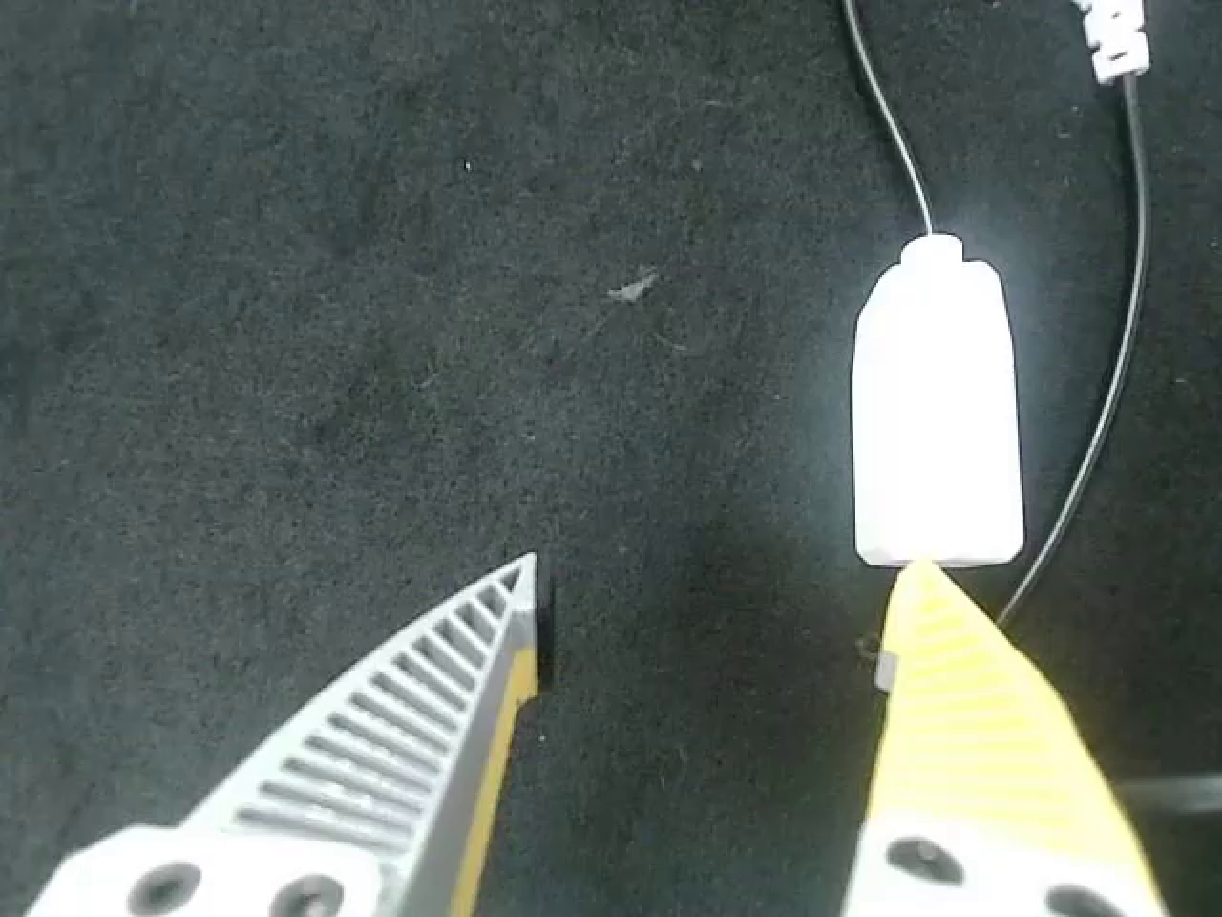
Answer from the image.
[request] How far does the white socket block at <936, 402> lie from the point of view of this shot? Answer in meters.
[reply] About 0.134m
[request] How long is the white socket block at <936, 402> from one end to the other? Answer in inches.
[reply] About 2.2in
